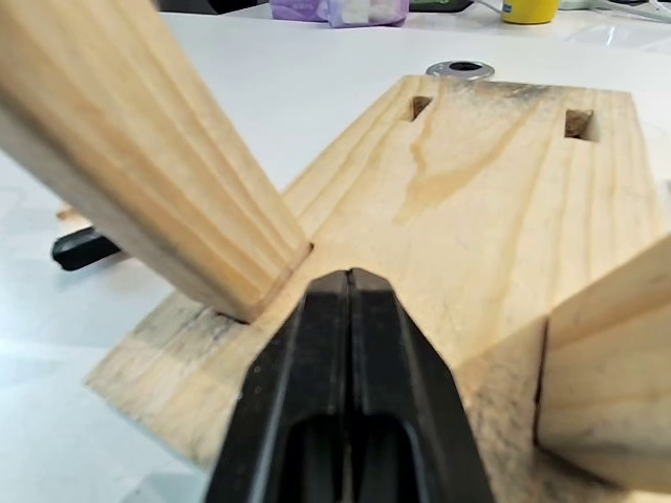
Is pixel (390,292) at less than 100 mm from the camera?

yes

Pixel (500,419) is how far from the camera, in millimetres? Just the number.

76

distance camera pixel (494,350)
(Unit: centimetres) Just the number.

8.6

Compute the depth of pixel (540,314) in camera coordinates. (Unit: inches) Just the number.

3.6

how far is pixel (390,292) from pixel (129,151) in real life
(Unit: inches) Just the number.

2.6

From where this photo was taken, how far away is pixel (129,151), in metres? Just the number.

0.071

